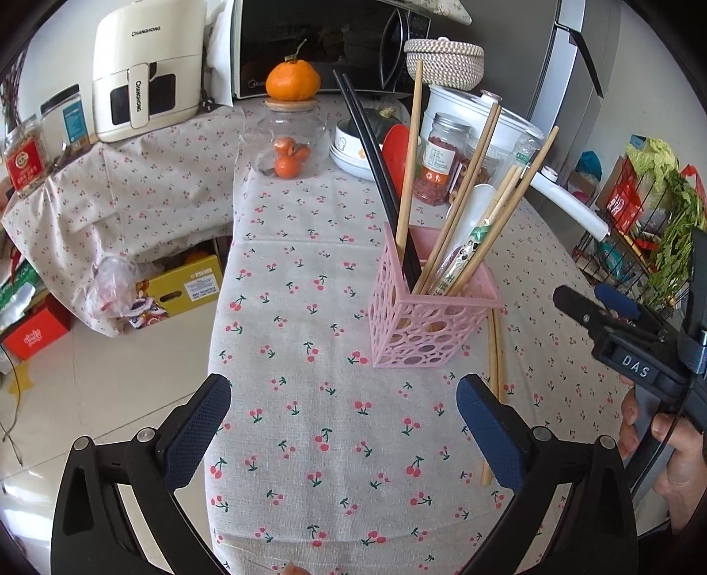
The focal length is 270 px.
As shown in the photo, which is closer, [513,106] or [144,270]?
[144,270]

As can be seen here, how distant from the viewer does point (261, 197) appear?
35.9 cm

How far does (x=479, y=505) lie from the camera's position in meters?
0.154

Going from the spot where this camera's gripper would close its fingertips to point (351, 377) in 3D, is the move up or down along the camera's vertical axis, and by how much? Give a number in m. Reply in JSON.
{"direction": "down", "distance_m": 0.032}

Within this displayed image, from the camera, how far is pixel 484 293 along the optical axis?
177 millimetres

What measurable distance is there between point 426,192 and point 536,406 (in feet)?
1.127

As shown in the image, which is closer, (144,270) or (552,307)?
(552,307)

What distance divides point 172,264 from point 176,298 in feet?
0.254

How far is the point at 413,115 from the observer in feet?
0.476

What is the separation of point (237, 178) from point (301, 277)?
294 millimetres

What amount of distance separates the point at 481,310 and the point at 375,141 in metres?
0.137

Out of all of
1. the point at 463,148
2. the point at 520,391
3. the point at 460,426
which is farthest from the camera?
the point at 463,148

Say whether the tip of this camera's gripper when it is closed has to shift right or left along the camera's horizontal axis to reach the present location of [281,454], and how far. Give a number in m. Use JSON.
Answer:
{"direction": "left", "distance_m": 0.047}

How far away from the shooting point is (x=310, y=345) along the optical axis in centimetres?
23.7

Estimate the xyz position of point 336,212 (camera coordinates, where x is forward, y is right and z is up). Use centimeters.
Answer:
(35.7, -1.3, 11.6)

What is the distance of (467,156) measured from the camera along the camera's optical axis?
13.35 inches

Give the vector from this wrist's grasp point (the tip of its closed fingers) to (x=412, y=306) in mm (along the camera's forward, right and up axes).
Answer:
(32, 41, 30)

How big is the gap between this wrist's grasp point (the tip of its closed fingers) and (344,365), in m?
0.101

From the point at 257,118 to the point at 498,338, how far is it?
0.559 m

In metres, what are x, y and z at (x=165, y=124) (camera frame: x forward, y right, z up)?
(0.345, -0.336, 0.324)

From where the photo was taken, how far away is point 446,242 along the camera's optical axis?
187 mm

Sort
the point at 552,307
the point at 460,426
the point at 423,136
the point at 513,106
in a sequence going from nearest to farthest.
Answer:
the point at 460,426 → the point at 552,307 → the point at 423,136 → the point at 513,106

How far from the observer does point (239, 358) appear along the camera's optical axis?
0.713 feet

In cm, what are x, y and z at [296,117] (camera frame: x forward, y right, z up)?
(34.0, -7.4, 27.3)

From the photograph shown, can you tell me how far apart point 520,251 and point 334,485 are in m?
0.424

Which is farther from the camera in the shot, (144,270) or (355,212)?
(144,270)

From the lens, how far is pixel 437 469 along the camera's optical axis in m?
0.177
